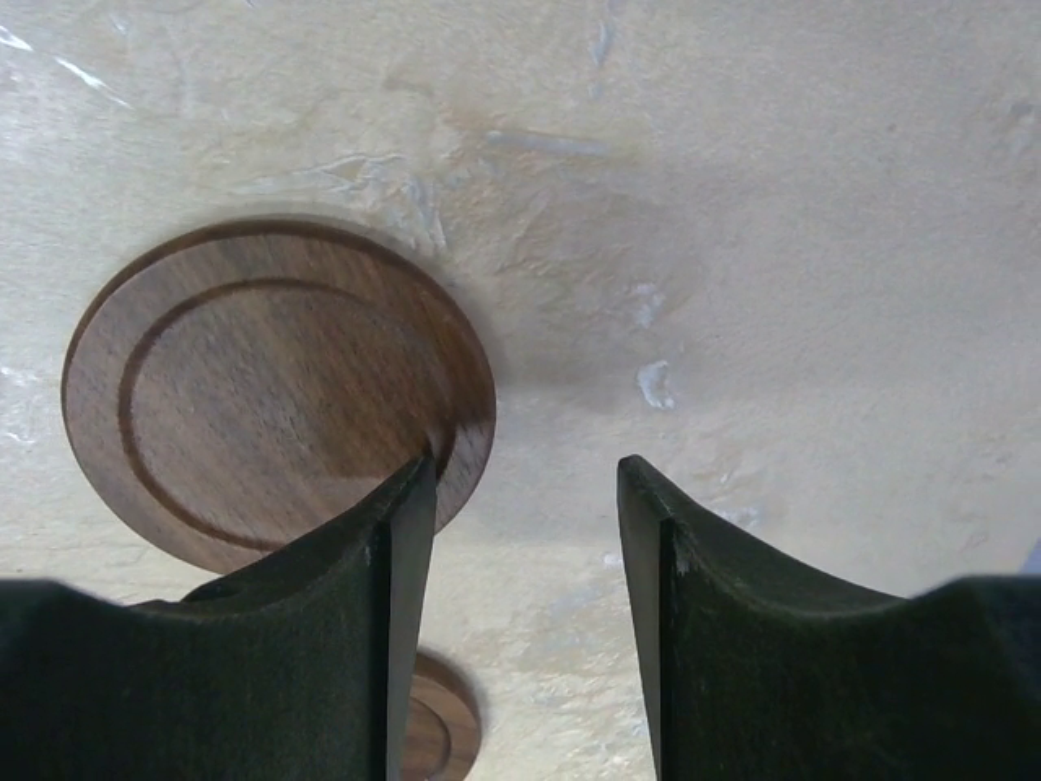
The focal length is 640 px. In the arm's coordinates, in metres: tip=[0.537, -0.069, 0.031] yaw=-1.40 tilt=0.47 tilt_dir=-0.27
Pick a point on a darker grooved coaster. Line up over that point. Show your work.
Darker grooved coaster: pixel (265, 365)
Spot straight below the gripper: (515, 439)
Error right in the picture: about -0.053 m
Error up in the picture: about 0.028 m
Picture right, in the arm's axes = (cos(yaw), sin(yaw)) = (cos(-1.40), sin(-1.40)) = (0.170, -0.985)
Picture up, in the arm's axes = (-sin(yaw), cos(yaw)) = (0.985, 0.170)
Move = error right * picture right + error up * picture up = -0.053 * (0.170, -0.985) + 0.028 * (0.985, 0.170) = (0.019, 0.057) m
New position = tip + move = (0.537, -0.069) + (0.019, 0.057) = (0.556, -0.012) m
Length of the move = sqrt(0.019^2 + 0.057^2) = 0.060 m
Lined up before the move (within 0.02 m)? 0.060 >= 0.02, so no
